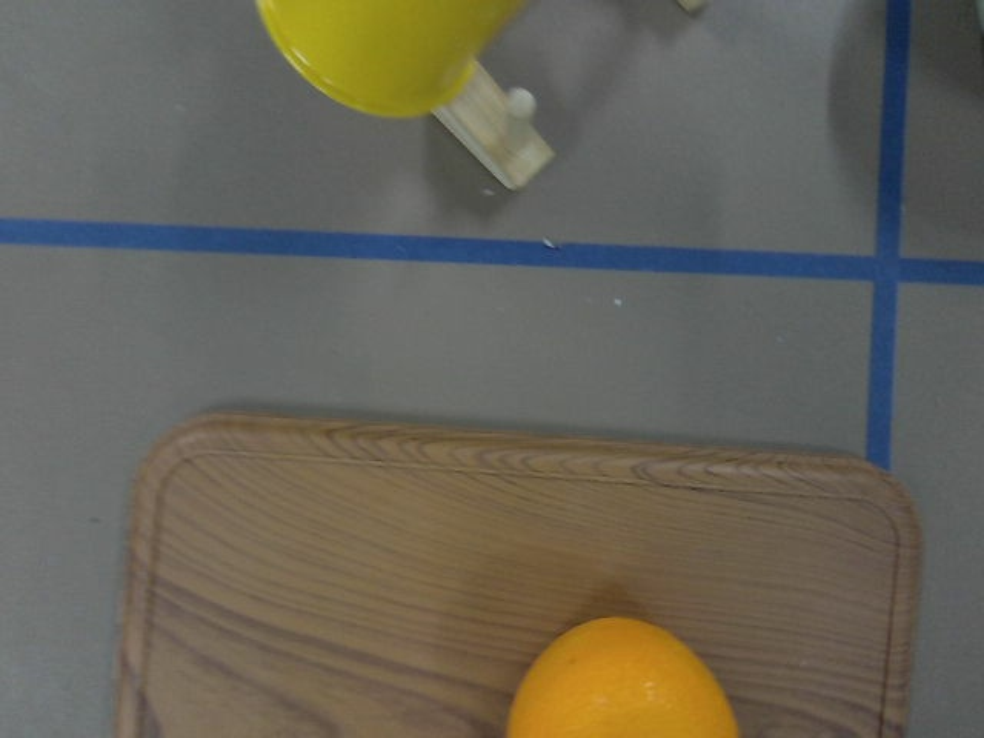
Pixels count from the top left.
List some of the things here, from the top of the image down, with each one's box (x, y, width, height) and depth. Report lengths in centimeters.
yellow cup: [257, 0, 269, 117], 20.0 cm
brown wooden tray: [117, 417, 802, 321], 26.5 cm
orange fruit: [507, 618, 233, 120], 22.5 cm

